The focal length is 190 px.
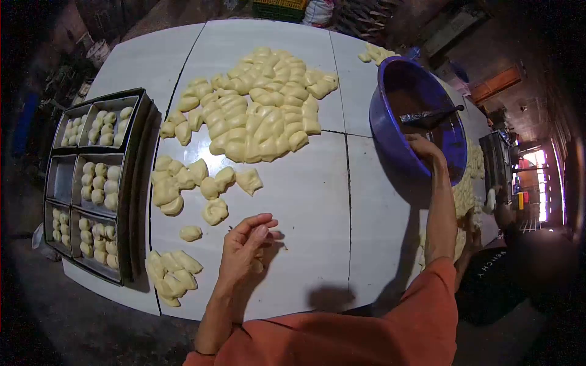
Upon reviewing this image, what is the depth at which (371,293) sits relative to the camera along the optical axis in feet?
1.407

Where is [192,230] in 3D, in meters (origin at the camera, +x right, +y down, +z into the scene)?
(-0.217, 0.100, 0.353)

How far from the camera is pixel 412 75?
526mm

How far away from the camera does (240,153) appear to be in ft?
1.345

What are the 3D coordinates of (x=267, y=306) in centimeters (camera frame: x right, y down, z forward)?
(-6.0, 29.0, 37.4)

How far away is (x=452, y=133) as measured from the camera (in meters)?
0.481

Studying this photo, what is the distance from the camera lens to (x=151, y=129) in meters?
0.352

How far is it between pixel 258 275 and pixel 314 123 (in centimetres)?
39.5

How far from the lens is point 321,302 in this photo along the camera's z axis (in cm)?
40.0

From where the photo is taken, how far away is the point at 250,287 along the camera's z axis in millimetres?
361

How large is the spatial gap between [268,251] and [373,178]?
333 mm

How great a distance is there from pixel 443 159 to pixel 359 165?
230 mm

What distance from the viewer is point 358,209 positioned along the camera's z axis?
0.460 m

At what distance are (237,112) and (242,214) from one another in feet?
0.859

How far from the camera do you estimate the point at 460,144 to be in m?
0.451

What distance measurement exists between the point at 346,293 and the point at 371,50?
876 mm

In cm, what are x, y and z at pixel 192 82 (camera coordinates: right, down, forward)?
(-28.2, -28.4, 41.1)

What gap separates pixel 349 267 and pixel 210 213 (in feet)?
1.186
